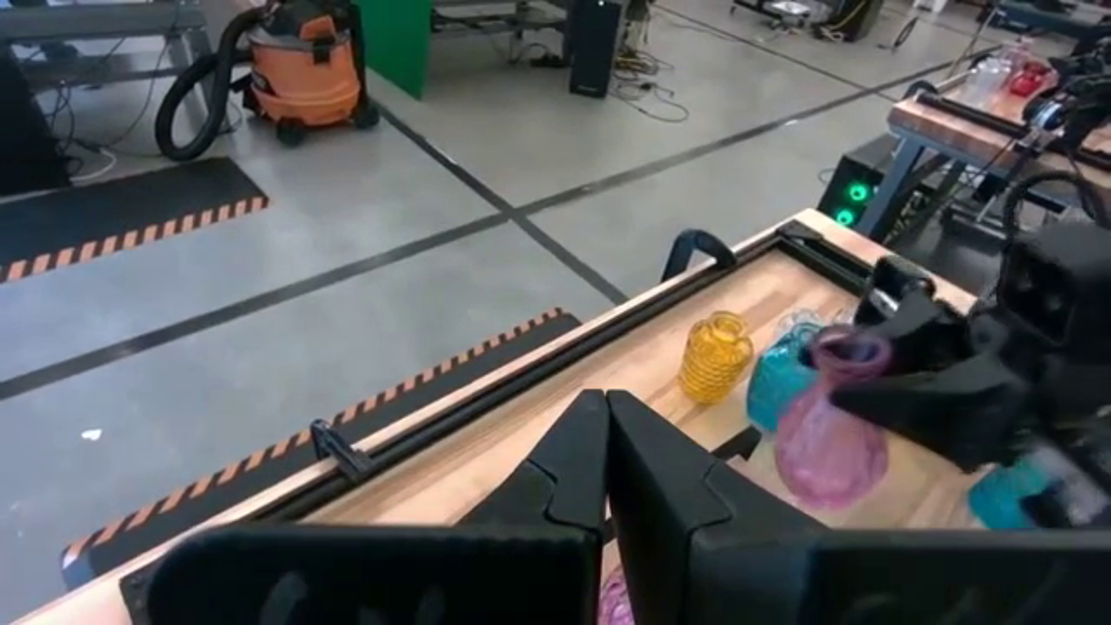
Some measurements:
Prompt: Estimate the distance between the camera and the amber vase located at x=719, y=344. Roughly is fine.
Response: I'd estimate 61 centimetres.

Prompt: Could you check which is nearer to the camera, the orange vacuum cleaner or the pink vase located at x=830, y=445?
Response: The pink vase is closer to the camera.

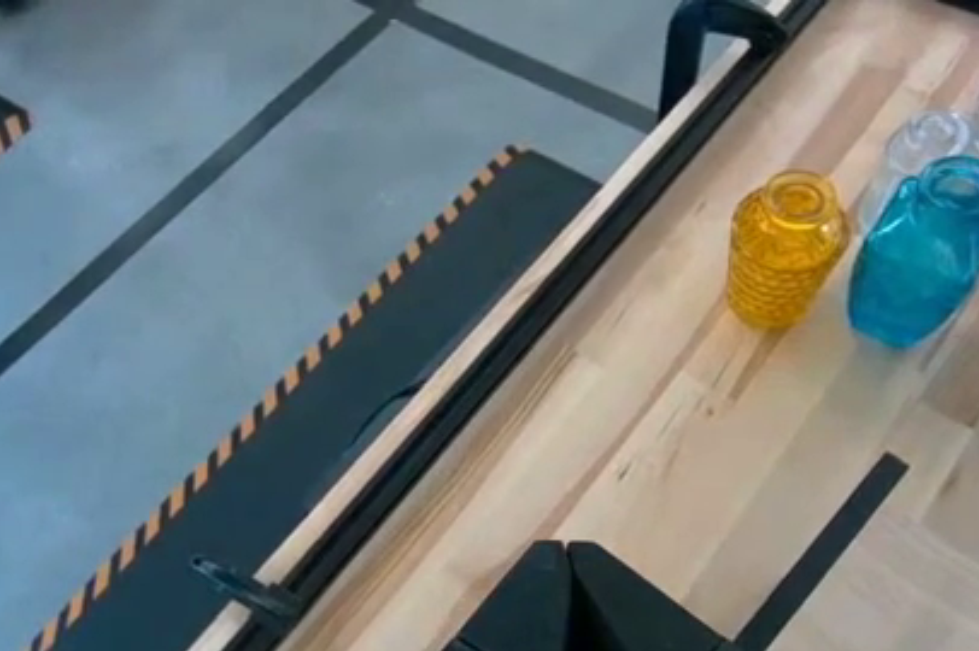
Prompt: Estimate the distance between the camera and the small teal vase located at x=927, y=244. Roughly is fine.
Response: I'd estimate 45 centimetres.

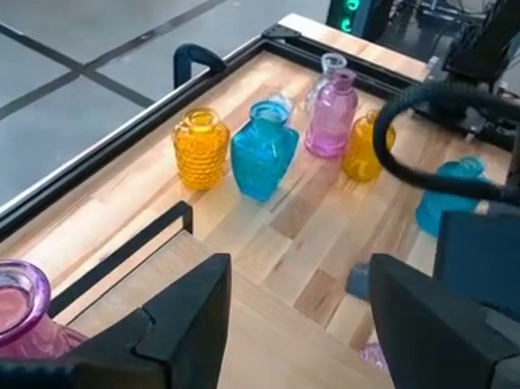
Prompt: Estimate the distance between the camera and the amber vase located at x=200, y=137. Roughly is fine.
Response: I'd estimate 53 centimetres.

